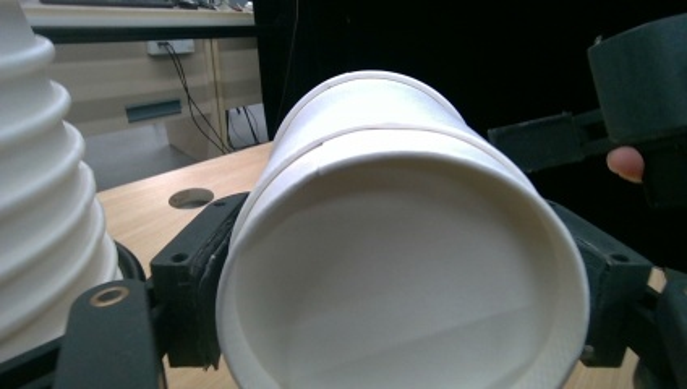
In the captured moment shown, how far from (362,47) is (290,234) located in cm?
100.3

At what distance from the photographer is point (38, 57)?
3.06 inches

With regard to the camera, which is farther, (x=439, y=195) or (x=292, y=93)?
(x=292, y=93)

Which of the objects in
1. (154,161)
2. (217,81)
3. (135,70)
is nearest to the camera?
(135,70)

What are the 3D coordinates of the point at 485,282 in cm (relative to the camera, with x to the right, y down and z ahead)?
(2.7, 1.7, 6.7)

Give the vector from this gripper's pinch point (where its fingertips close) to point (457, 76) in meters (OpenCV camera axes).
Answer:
(0.241, -0.267, 0.660)

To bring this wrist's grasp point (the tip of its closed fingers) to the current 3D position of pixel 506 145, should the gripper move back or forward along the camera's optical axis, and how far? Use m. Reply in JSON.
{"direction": "forward", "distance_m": 0.059}

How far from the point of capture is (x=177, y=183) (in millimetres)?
443

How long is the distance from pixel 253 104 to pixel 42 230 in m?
1.702

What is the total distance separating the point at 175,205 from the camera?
400mm

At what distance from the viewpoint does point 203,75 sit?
57.15 inches

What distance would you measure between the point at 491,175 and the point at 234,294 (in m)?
0.053

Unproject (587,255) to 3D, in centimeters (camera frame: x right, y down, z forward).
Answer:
(4.3, 1.1, 6.1)

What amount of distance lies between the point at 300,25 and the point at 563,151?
1.142 meters

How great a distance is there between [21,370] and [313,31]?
1.184 meters

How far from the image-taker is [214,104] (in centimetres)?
153.6

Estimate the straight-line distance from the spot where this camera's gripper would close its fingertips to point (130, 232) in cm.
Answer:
32.9

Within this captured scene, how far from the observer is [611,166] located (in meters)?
0.158

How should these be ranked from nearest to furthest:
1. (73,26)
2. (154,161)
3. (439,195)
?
(439,195) < (73,26) < (154,161)

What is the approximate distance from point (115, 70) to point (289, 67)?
2.031 ft

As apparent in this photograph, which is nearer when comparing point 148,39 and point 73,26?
point 73,26

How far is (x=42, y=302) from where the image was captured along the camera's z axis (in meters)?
0.079

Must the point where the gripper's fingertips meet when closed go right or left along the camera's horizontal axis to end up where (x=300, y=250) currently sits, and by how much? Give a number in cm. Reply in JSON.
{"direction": "left", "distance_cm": 1.8}

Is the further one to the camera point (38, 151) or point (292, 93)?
point (292, 93)

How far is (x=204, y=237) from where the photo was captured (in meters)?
0.077

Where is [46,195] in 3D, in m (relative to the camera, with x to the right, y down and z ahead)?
(-0.067, 0.000, 0.079)

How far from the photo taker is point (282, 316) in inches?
2.75
